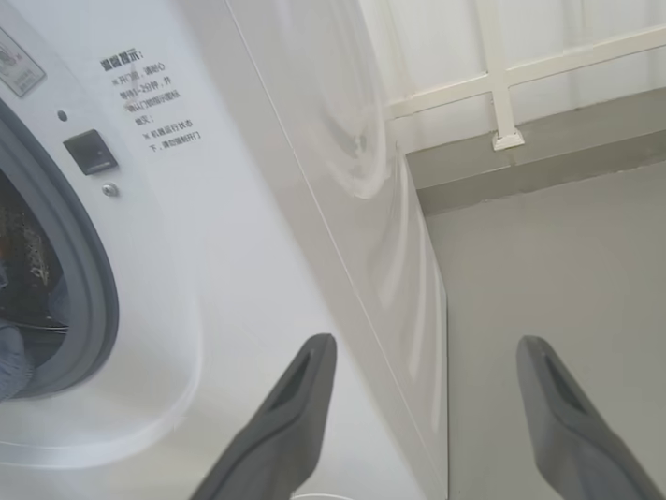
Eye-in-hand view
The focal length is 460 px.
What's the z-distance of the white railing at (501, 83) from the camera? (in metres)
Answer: 1.086
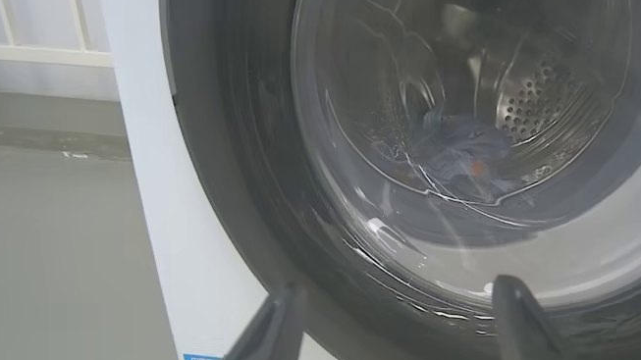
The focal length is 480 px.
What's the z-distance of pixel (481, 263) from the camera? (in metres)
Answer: 0.446
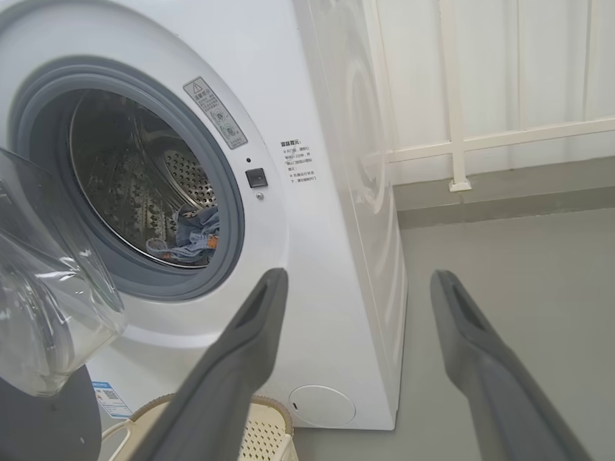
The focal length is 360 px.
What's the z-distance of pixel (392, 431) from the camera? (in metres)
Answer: 0.588
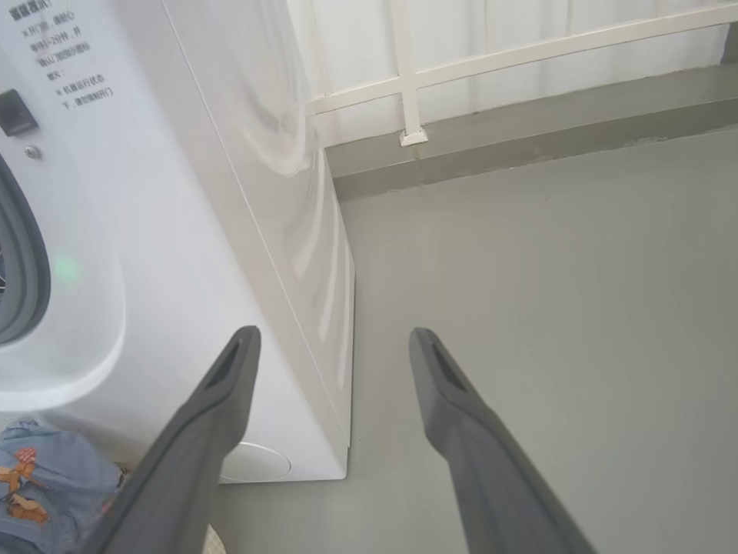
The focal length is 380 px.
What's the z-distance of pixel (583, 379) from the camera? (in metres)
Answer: 0.531
